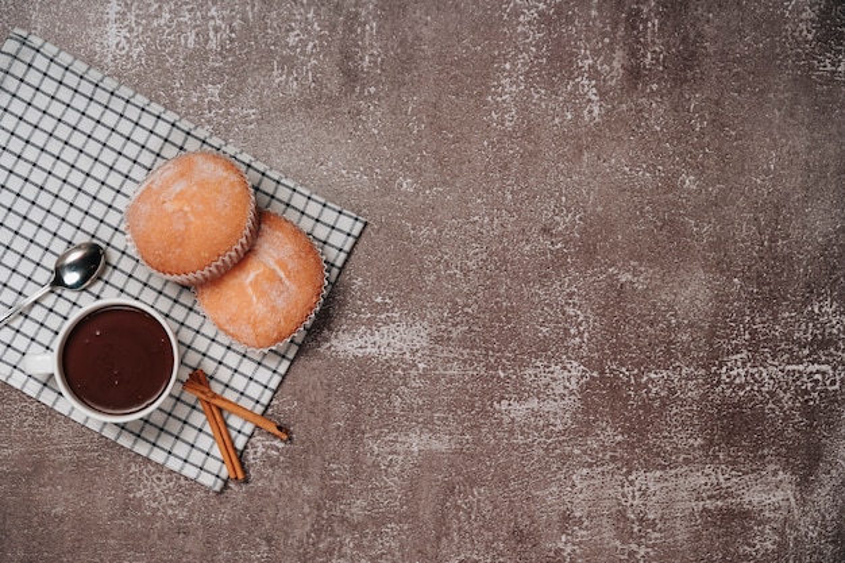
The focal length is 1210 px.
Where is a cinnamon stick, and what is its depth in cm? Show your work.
Pixel: (219, 430)
Endpoints: (195, 370), (239, 479)
Apparent size = √((239 − 195)² + (479 − 370)²) = 118 px
Real size ≈ 7.6 cm
Distance from the camera = focal length × real size / apparent size = 1210 × 7.6 / 118 = 77.9 cm
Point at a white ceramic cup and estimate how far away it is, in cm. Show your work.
Pixel: (112, 358)
Endpoints: (22, 366), (178, 353)
Apparent size = √((178 − 22)² + (366 − 353)²) = 157 px
Real size ≈ 9.6 cm
Distance from the camera = focal length × real size / apparent size = 1210 × 9.6 / 157 = 74.0 cm
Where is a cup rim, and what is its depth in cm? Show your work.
Pixel: (69, 330)
Endpoints: (92, 417), (134, 300)
Apparent size = √((134 − 92)² + (417 − 300)²) = 124 px
Real size ≈ 7.5 cm
Distance from the camera = focal length × real size / apparent size = 1210 × 7.5 / 124 = 73.2 cm
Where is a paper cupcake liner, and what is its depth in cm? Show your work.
Pixel: (220, 259)
Endpoints: (141, 262), (258, 216)
Apparent size = √((258 − 141)² + (262 − 216)²) = 126 px
Real size ≈ 7.6 cm
Distance from the camera = focal length × real size / apparent size = 1210 × 7.6 / 126 = 73.0 cm
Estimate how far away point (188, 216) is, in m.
0.716
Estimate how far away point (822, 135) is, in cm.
82.4
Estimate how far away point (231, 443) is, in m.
0.780
